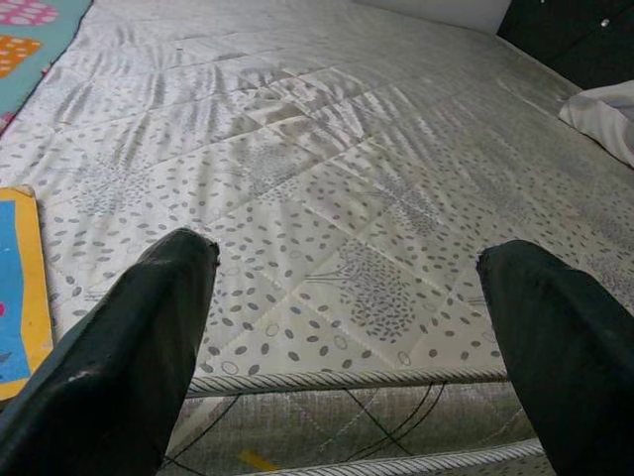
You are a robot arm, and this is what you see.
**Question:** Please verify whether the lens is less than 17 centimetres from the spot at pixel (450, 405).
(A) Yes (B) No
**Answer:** (B)

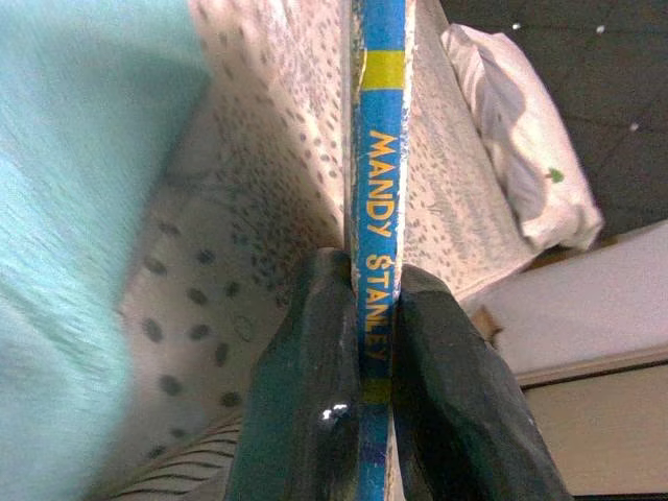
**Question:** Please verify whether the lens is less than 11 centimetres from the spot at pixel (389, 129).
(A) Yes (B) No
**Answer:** (A)

